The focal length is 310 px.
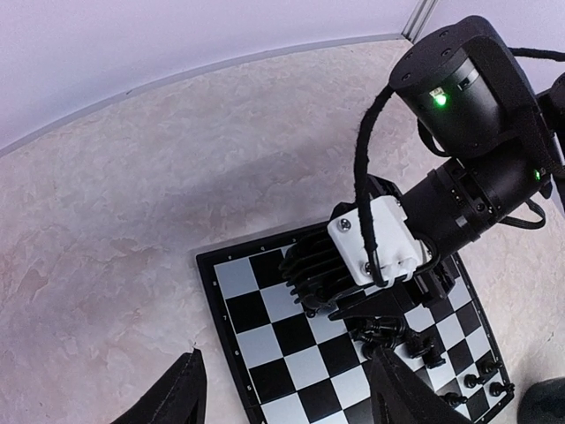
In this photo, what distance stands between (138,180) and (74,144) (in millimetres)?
111

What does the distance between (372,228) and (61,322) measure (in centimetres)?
28.4

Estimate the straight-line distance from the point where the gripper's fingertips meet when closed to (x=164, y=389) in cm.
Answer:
4.1

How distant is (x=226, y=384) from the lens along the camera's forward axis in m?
0.240

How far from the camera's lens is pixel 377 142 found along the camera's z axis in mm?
408

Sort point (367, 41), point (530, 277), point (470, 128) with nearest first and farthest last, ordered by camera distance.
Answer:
1. point (470, 128)
2. point (530, 277)
3. point (367, 41)

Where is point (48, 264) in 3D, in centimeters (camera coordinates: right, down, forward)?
(-23.9, 5.3, 25.1)

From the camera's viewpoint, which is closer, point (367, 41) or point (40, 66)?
point (40, 66)

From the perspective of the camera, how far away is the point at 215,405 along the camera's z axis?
9.05 inches

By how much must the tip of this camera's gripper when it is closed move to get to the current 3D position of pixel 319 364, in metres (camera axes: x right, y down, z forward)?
(0.029, 0.081, 0.154)

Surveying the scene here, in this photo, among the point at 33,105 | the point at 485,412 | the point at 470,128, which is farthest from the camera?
the point at 33,105

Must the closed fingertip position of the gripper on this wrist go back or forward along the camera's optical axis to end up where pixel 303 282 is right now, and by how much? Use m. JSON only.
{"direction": "forward", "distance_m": 0.058}

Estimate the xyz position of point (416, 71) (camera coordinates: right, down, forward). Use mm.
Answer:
(67, -71, 137)

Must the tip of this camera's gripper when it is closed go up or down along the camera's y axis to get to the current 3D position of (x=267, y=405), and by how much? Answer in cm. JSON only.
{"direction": "down", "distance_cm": 10.8}

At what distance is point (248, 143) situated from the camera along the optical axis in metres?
0.364

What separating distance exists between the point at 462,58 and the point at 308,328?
0.234 m

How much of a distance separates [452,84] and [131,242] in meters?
0.294

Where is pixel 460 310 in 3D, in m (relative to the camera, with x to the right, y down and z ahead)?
(0.195, 0.108, 0.295)

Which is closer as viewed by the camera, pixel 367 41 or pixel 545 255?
pixel 545 255

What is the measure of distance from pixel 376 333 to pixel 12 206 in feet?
1.367

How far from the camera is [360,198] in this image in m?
0.139

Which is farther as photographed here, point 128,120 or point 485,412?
point 128,120

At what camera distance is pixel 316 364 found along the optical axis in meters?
0.247

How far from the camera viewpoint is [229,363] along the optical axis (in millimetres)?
236

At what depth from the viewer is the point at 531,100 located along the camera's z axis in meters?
0.121

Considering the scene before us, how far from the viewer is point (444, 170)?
0.184 meters

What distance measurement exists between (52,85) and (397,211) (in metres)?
0.428
